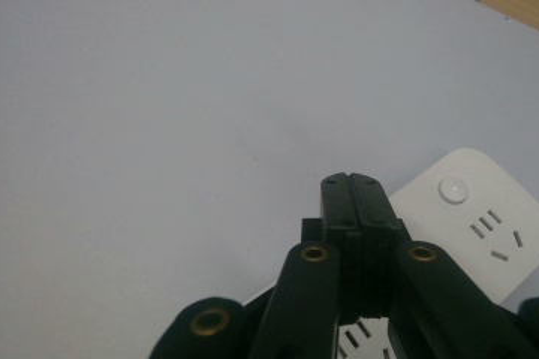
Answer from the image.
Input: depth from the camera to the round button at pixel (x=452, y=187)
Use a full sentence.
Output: The z-distance from the camera to the round button at pixel (x=452, y=187) is 16.4 centimetres.
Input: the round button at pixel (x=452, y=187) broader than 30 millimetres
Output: No
